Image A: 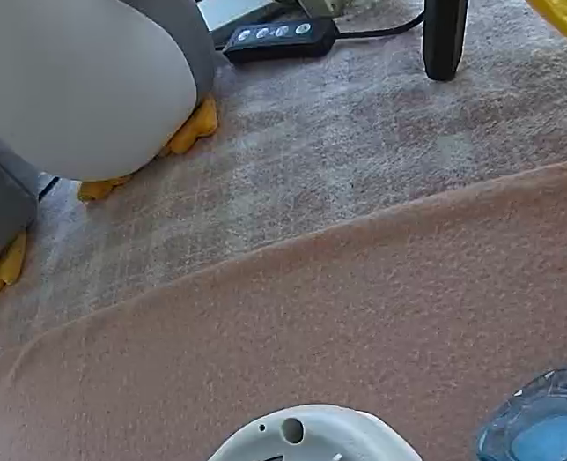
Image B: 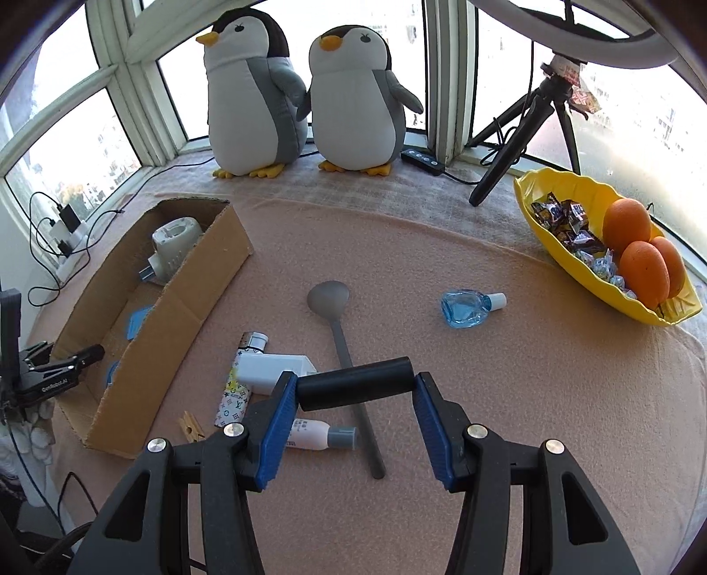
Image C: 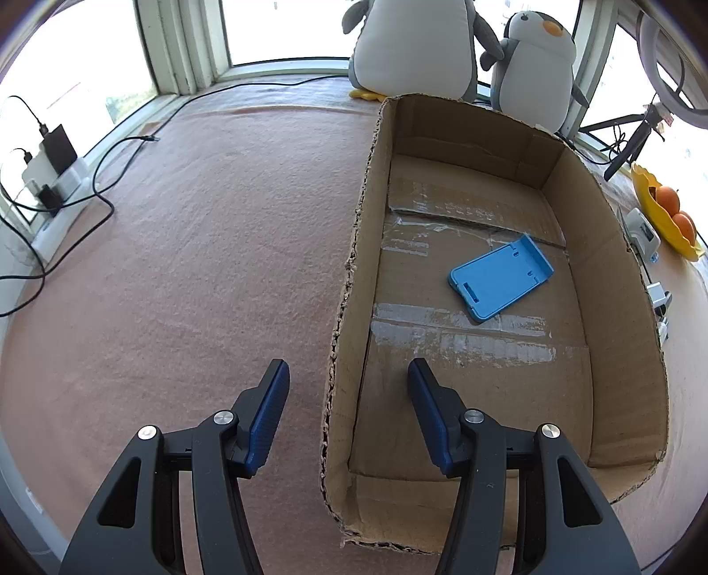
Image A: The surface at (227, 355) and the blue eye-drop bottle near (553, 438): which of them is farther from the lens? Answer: the surface at (227, 355)
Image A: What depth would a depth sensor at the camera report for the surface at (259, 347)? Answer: 0.194m
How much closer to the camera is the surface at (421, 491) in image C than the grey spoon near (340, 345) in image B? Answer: 0.104m
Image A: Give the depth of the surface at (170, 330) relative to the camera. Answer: 0.224m
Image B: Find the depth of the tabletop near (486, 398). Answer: 0.171m
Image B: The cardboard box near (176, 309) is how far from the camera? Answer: 0.189m
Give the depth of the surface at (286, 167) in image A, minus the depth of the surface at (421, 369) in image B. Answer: 0.052m
